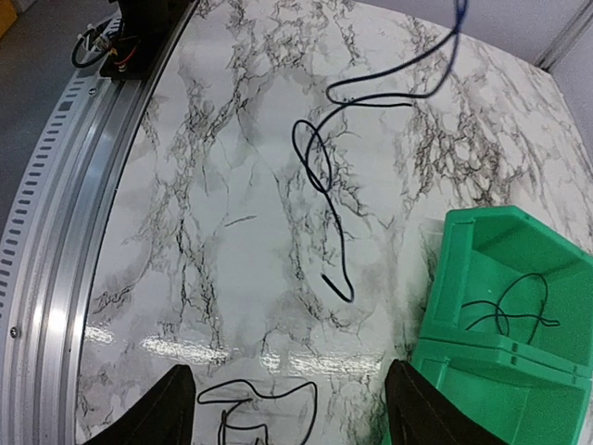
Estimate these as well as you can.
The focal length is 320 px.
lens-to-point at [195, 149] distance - 294 mm
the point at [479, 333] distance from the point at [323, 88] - 294 mm
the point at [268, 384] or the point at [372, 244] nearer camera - The point at [268, 384]
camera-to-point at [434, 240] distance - 289 mm
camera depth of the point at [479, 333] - 192 mm
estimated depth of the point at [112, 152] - 284 mm
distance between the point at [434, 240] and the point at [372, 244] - 66 mm
